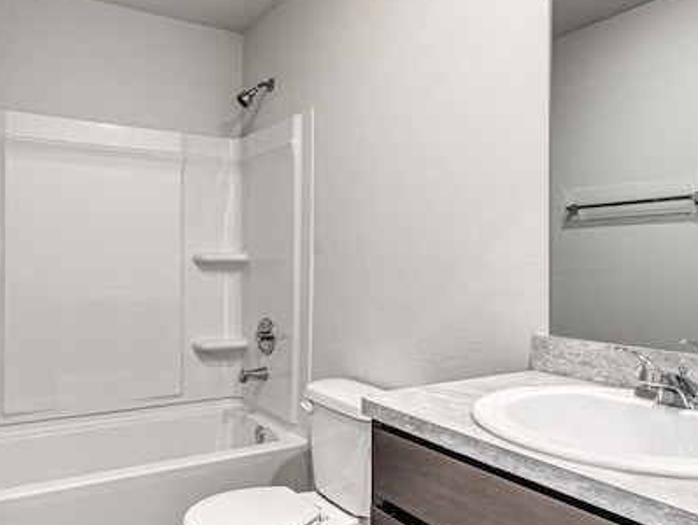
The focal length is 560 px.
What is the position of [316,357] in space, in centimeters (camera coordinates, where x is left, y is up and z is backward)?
(15, -42, -246)

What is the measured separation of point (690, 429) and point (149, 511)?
180 cm

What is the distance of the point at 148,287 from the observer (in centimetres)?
282

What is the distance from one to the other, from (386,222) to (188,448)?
5.44ft

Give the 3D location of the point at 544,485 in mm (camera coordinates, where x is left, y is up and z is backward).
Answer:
(-283, -327, -847)

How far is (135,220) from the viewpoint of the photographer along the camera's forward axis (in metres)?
2.78

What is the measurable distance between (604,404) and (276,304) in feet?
5.82

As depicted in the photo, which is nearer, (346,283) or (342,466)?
(342,466)

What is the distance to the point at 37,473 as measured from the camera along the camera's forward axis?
2416 millimetres

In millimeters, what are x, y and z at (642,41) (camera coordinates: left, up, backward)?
(-678, 514, -1378)

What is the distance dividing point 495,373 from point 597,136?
68cm

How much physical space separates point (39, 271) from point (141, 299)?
50 centimetres

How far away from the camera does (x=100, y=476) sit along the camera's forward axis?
1.96 m

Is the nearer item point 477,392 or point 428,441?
point 428,441

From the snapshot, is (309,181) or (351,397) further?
(309,181)

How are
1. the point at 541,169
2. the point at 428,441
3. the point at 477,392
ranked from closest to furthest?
the point at 428,441
the point at 477,392
the point at 541,169

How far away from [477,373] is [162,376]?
70.5 inches

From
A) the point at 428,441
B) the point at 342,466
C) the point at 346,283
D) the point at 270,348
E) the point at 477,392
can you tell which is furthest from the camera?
the point at 270,348

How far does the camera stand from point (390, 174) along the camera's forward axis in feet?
6.69

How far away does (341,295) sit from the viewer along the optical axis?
7.55 feet

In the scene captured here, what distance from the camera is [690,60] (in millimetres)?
1287

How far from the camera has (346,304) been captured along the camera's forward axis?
7.45 ft

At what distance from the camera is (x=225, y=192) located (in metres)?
3.08
